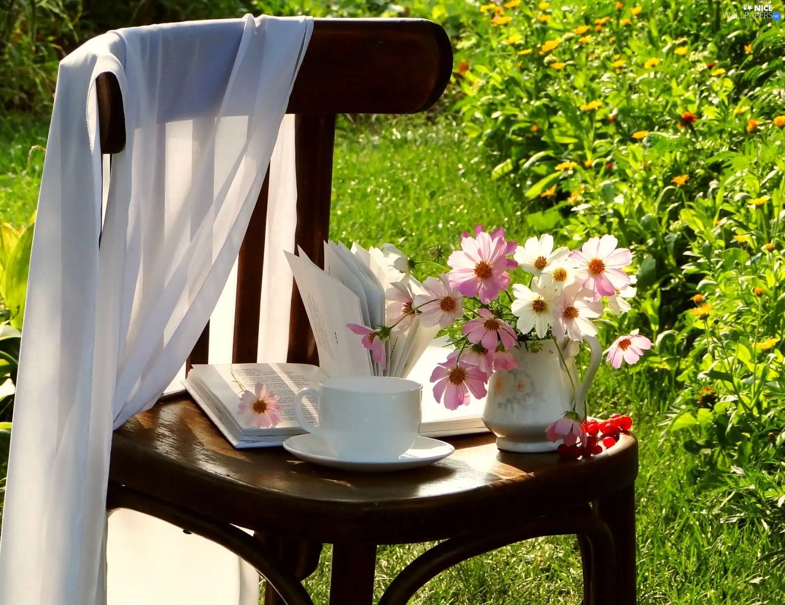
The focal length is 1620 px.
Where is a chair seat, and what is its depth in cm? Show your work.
Location: (353, 497)
Edge pixels: (110, 470), (632, 482)
Size in pixels = √((632 − 110)² + (482 − 470)²) = 522 px
True size ≈ 42.5 cm
Depth = focal length × true size ÷ size in pixels = 1620 × 42.5 ÷ 522 = 131.9 cm
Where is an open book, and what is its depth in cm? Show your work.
Location: (301, 376)
Edge pixels: (187, 390), (482, 400)
Size in pixels = √((482 − 187)² + (400 − 390)²) = 295 px
True size ≈ 27.3 cm
Depth = focal length × true size ÷ size in pixels = 1620 × 27.3 ÷ 295 = 149.9 cm
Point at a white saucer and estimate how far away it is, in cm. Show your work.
Location: (402, 463)
Edge pixels: (286, 450), (454, 450)
Size in pixels = 454 − 286 = 168 px
True size ≈ 13.9 cm
Depth = focal length × true size ÷ size in pixels = 1620 × 13.9 ÷ 168 = 134.0 cm
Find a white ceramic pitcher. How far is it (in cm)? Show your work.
Location: (538, 393)
Edge pixels: (497, 445), (589, 336)
Size in pixels = √((589 − 497)² + (445 − 336)²) = 143 px
True size ≈ 12.0 cm
Depth = focal length × true size ÷ size in pixels = 1620 × 12.0 ÷ 143 = 135.9 cm
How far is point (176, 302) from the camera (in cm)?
143.3
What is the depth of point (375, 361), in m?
1.426
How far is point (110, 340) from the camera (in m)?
1.345
